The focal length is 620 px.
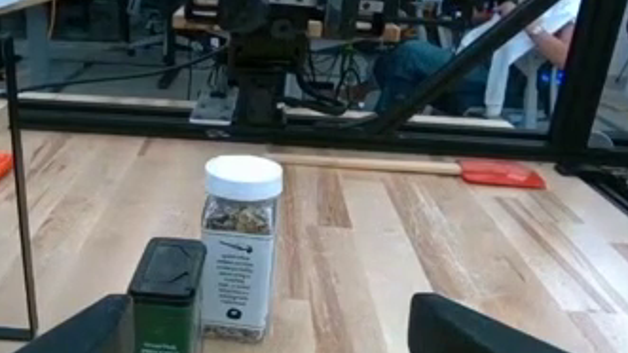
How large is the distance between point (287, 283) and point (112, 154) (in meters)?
0.32

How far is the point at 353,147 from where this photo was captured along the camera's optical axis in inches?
31.78

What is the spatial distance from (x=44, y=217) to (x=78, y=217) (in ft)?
0.10

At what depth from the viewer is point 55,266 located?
0.44 metres

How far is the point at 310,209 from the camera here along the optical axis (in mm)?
596

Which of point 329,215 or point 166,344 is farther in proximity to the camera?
point 329,215

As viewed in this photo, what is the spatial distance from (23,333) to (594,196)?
2.009ft

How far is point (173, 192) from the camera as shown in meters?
0.60

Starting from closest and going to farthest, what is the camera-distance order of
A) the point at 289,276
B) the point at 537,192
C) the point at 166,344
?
the point at 166,344, the point at 289,276, the point at 537,192

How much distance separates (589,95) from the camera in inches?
30.53

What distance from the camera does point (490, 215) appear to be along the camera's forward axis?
63.5 centimetres

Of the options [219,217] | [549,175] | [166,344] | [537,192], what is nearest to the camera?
[166,344]

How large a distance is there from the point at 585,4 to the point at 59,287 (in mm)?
639

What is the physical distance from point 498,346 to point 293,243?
442mm

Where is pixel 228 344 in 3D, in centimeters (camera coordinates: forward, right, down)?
(37.0, -5.3, 10.4)

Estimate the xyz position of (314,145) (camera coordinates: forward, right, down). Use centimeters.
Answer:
(79.4, -0.3, -3.9)

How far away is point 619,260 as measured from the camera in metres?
0.58

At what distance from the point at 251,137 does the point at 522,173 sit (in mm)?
325

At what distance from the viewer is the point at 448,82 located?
0.79 m

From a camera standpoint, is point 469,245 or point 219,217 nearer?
point 219,217

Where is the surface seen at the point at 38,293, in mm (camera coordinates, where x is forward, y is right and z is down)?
(405, -193, 81)

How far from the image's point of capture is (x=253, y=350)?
369 mm

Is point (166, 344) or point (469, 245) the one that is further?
point (469, 245)
